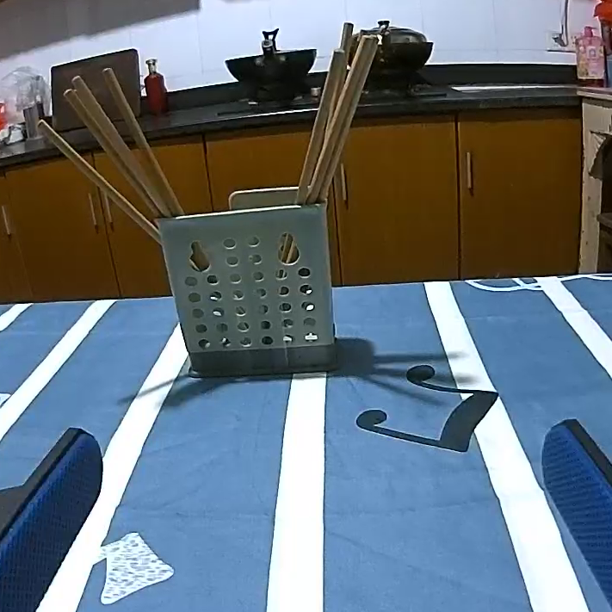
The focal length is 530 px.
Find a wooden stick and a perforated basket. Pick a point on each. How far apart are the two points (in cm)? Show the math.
Wooden stick: at (159, 182), depth ≈ 38.4 cm
Perforated basket: at (250, 267), depth ≈ 41.2 cm
Offset across the image ≈ 9.2 cm
Depth offset = 41.2 − 38.4 = 2.8 cm
Straight-line distance = √(offset across the image² + depth offset²) = √(9.2² + 2.8²) = 9.6 cm
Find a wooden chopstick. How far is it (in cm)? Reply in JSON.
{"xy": [88, 108], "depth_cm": 34.1}
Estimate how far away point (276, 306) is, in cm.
42.7
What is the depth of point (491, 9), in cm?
188.4
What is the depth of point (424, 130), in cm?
153.2
